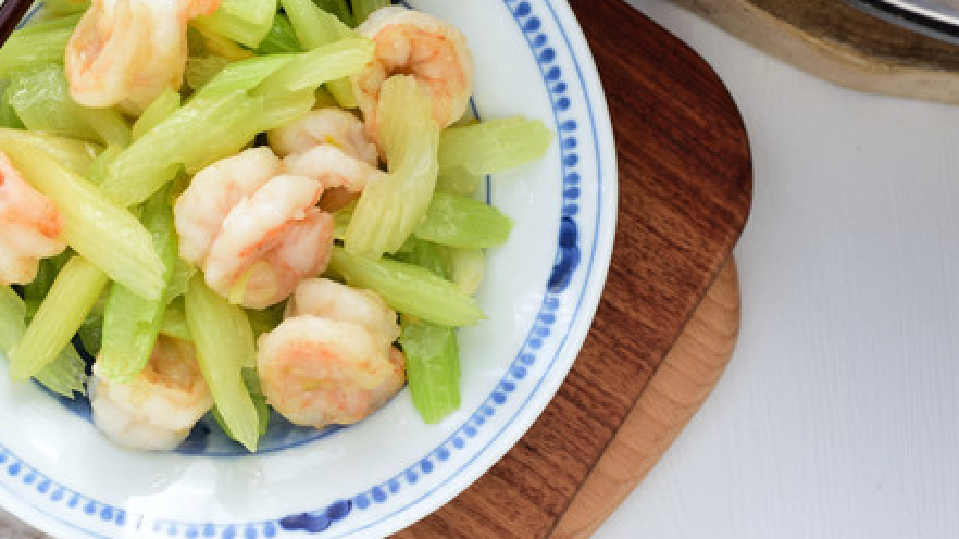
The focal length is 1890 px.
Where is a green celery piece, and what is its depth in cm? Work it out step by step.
Location: (209, 127)
Edges: (103, 190), (333, 51)
Size in pixels = √((333 − 103)² + (190 − 51)²) = 269 px
Actual size ≈ 7.0 cm
Depth = focal length × actual size / size in pixels = 1890 × 7.0 / 269 = 49.2 cm
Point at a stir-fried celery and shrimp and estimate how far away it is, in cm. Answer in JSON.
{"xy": [229, 185], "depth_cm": 48.3}
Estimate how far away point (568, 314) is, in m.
0.51
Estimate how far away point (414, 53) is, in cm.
50.2
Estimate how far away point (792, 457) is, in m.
0.59
